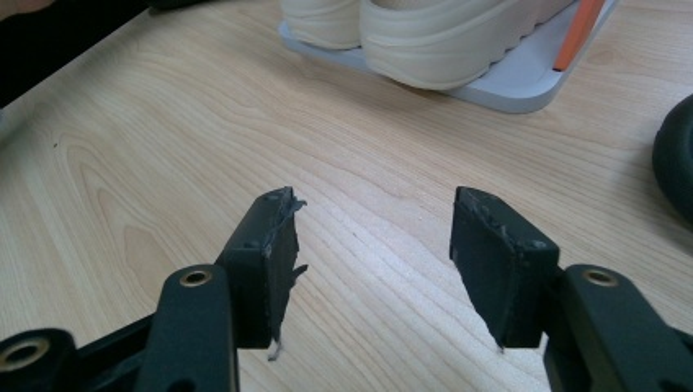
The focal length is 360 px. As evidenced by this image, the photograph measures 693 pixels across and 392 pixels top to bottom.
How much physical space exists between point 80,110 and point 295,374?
1.185 ft

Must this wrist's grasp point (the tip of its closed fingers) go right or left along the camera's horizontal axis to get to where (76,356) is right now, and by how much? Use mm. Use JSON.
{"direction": "left", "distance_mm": 51}

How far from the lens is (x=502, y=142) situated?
20.8 cm

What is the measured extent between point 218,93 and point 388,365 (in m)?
0.263

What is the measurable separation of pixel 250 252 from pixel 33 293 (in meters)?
0.263

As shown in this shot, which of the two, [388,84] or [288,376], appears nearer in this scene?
[288,376]

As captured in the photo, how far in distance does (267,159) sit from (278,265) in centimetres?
18.1

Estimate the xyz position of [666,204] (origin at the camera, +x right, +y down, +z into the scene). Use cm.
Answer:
(15.0, 0.4, 16.5)

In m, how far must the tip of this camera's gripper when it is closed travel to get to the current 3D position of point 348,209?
0.098

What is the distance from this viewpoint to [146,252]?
23.3cm

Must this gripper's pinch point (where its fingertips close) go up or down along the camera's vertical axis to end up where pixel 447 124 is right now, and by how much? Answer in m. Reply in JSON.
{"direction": "up", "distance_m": 0.052}

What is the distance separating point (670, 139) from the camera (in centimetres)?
15.9

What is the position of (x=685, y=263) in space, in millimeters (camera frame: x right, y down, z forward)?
(145, 29, 150)

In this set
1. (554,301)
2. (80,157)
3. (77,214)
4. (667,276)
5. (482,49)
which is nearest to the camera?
(554,301)

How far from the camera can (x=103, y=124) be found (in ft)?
1.101

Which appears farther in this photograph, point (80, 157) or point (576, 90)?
point (80, 157)

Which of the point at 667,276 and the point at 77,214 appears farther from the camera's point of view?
the point at 77,214

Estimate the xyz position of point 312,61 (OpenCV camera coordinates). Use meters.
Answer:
(-0.028, -0.115, 0.303)

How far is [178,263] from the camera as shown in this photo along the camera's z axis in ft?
0.725

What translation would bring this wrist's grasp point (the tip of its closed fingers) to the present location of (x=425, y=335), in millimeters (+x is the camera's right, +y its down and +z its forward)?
(28, 57, 49)

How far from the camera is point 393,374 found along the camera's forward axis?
156 millimetres

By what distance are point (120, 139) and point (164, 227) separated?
12.9cm

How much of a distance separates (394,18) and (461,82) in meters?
0.057

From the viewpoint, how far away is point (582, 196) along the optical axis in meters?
0.178

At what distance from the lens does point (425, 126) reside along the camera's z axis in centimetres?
23.0

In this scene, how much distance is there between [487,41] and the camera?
0.207 meters

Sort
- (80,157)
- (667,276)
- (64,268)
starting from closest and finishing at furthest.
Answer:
1. (667,276)
2. (64,268)
3. (80,157)
